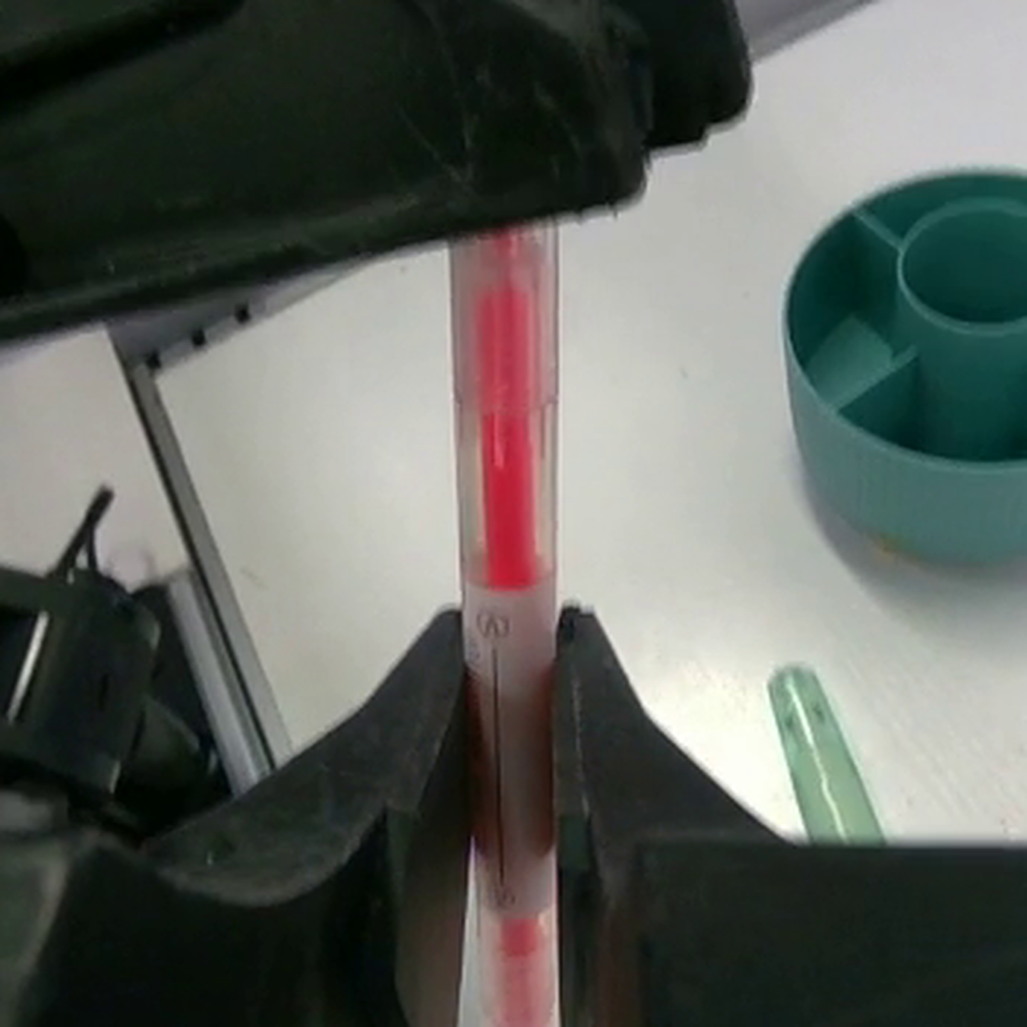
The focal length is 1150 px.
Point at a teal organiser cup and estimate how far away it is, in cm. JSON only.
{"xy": [981, 431], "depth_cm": 45.6}
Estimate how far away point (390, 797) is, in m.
0.085
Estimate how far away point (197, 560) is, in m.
0.576
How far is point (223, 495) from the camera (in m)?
0.596
